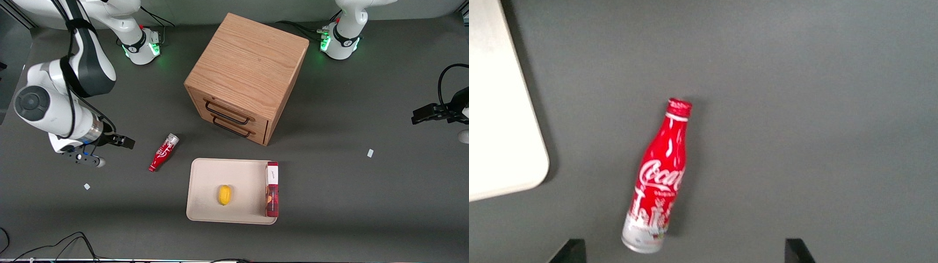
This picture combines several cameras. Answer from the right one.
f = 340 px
the coke bottle at (657, 178) observed depth: 15.2 inches
the coke bottle at (657, 178) longest visible dimension: 7.5 inches
width (the coke bottle at (657, 178)): 2.0 inches
